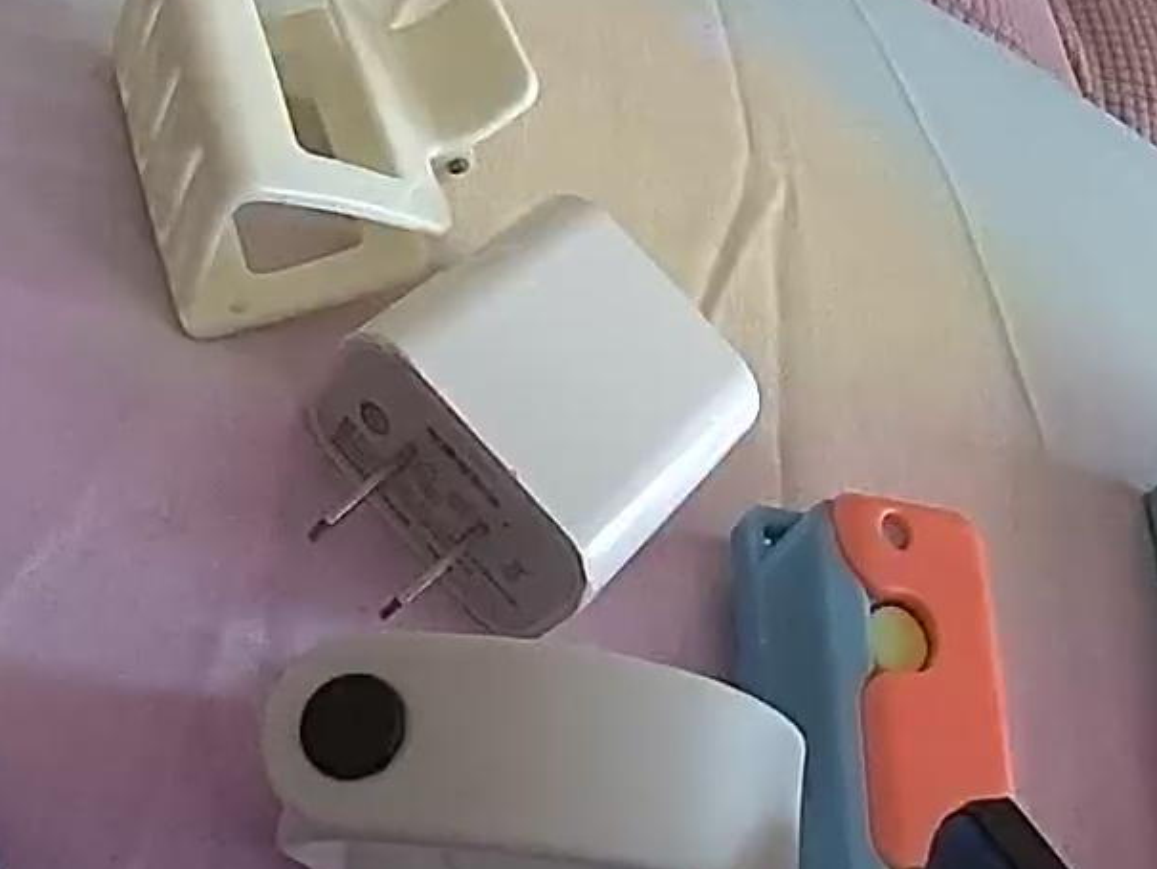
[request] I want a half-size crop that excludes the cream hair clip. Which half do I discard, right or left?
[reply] Left
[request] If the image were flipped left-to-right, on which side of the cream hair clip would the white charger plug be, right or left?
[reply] Left
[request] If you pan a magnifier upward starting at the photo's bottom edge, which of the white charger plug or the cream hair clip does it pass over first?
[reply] The white charger plug
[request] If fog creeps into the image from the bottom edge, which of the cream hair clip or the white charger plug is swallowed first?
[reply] The white charger plug
